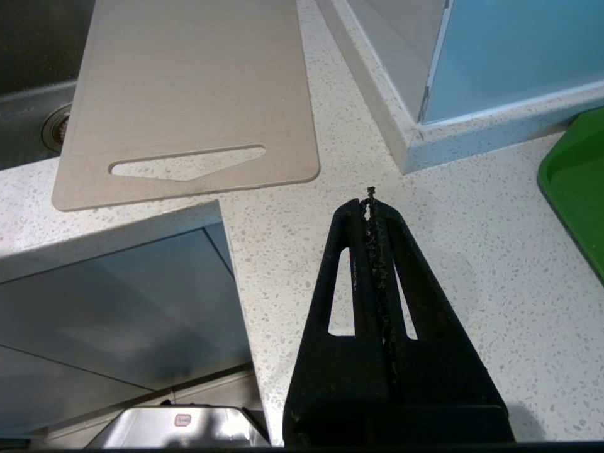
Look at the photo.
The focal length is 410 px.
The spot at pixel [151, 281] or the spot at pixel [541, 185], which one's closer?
spot at pixel [541, 185]
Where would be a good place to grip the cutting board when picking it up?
By the cut-out handle slot
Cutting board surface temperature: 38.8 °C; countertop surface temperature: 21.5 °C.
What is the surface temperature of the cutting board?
38.8 °C
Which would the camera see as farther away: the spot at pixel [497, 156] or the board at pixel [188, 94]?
board at pixel [188, 94]
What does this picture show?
A black two-fingered gripper reaches over a pale speckled kitchen counter with a beige cutting board beside a sink and part of a green plastic object at the right.
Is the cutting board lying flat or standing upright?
Lying flat
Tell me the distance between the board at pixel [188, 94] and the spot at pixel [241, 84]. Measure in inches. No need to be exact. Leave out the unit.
2
